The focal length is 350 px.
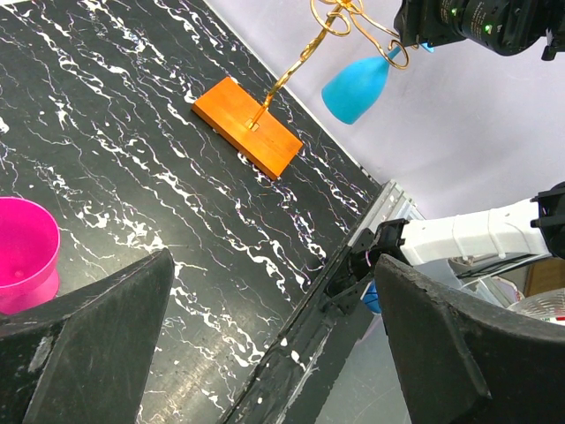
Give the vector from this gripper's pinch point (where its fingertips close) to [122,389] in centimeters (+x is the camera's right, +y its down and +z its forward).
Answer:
(-4.4, 3.3, -4.7)

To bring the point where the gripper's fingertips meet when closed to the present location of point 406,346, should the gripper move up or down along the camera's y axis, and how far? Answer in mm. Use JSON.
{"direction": "down", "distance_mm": 24}

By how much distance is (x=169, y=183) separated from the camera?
1.891ft

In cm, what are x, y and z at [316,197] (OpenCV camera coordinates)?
(8.5, -3.6, 73.0)

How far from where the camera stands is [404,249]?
565mm

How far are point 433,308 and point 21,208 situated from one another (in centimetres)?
36.3

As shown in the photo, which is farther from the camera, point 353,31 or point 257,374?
point 353,31

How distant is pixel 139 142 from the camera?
579 millimetres

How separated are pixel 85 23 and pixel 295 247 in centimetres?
56.0

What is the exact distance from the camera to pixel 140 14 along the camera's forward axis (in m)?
0.69

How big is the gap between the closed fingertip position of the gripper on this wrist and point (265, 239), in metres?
0.48

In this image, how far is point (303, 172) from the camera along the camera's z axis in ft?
2.42

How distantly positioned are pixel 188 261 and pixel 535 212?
49.1 cm

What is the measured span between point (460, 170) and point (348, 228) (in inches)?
11.36

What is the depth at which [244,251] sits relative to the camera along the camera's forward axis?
59.4 centimetres

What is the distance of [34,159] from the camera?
0.49 metres

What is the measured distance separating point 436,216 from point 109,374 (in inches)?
35.62

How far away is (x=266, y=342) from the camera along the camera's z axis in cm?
54.9

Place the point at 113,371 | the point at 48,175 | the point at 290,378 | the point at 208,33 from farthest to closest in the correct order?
the point at 208,33 > the point at 290,378 > the point at 48,175 > the point at 113,371

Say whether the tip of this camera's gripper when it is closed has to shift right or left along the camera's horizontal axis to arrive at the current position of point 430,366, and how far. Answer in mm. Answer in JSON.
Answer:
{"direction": "right", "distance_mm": 44}

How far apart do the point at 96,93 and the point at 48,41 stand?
0.12m

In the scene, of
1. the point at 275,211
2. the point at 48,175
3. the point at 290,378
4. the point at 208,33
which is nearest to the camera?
the point at 48,175

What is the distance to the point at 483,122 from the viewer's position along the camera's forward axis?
2.217 ft

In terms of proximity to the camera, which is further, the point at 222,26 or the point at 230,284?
the point at 222,26

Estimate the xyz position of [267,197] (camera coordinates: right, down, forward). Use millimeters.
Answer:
(-16, -33, 667)

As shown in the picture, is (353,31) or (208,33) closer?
(353,31)

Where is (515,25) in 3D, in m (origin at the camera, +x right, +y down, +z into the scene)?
(0.215, -0.170, 0.307)
